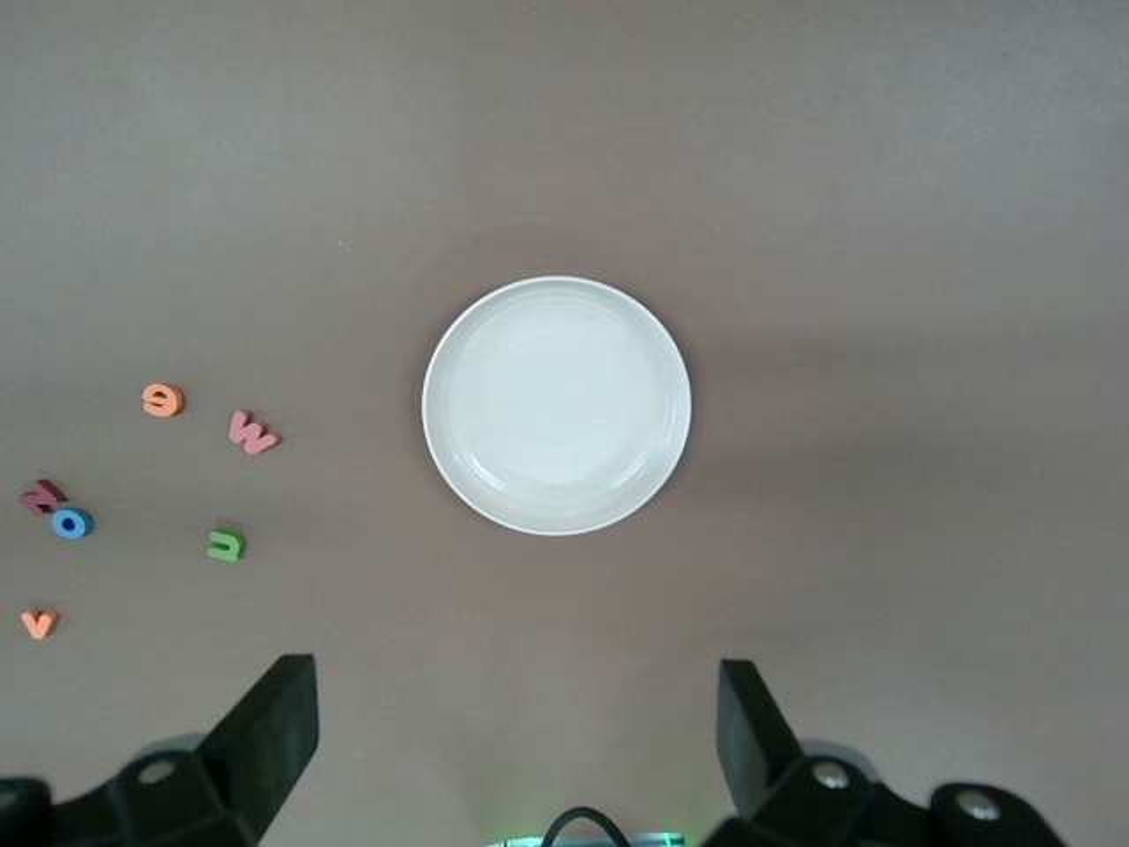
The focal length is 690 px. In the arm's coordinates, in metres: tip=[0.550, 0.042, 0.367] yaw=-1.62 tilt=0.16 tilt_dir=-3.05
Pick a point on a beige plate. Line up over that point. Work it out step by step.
Beige plate: at (556, 404)
Spot straight below the gripper: (538, 376)
Gap right in the picture: about 0.013 m
Gap up in the picture: about -0.022 m
Picture right, in the arm's axes = (cos(yaw), sin(yaw)) = (cos(-1.62), sin(-1.62)) = (-0.049, -0.999)
Picture up, in the arm's axes = (-sin(yaw), cos(yaw)) = (0.999, -0.049)
Move = gap right * picture right + gap up * picture up = 0.013 * (-0.049, -0.999) + (-0.022) * (0.999, -0.049) = (-0.023, -0.012) m
New position = tip + move = (0.550, 0.042) + (-0.023, -0.012) = (0.527, 0.030) m
Distance to move = sqrt((-0.023)^2 + (-0.012)^2) = 0.026 m
Lined up already (within 0.02 m)? 0.026 >= 0.02, so no
